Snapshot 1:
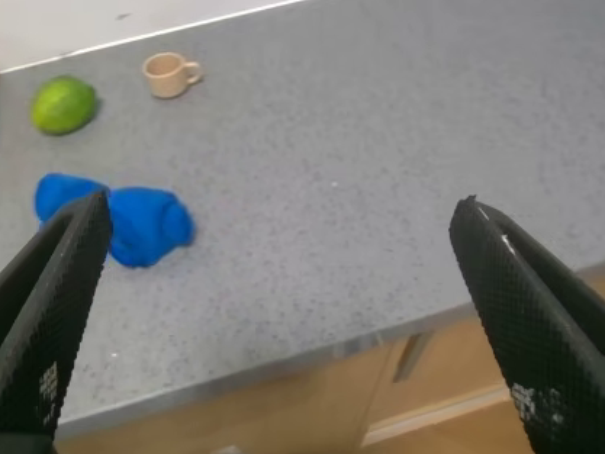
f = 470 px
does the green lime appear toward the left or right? left
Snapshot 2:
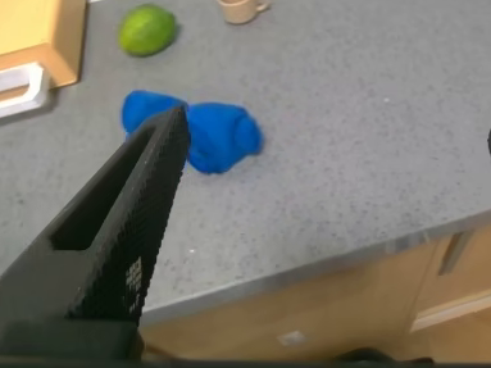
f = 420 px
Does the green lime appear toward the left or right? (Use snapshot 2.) left
